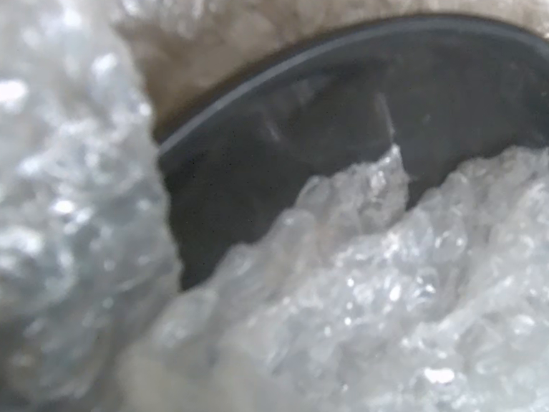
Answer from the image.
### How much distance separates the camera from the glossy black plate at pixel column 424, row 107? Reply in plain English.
The picture puts the glossy black plate at pixel column 424, row 107 at a depth of 8.9 centimetres.

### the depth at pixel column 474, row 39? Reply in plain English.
The distance from the camera to pixel column 474, row 39 is 8.3 centimetres.

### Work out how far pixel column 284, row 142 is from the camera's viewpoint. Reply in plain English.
From where the picture was taken, pixel column 284, row 142 is about 8.2 centimetres away.

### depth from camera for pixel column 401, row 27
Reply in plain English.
The z-distance from the camera to pixel column 401, row 27 is 7.8 centimetres.

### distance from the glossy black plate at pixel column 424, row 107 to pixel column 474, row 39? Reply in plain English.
The distance of the glossy black plate at pixel column 424, row 107 from pixel column 474, row 39 is about 1.5 centimetres.

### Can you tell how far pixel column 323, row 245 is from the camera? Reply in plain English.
Pixel column 323, row 245 is at a depth of 8.7 centimetres.

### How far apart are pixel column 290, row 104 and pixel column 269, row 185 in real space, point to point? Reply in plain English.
A straight line from pixel column 290, row 104 to pixel column 269, row 185 would be 1.3 centimetres long.

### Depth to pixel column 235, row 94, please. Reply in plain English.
From the viewpoint of this photo, pixel column 235, row 94 is 7.4 centimetres away.

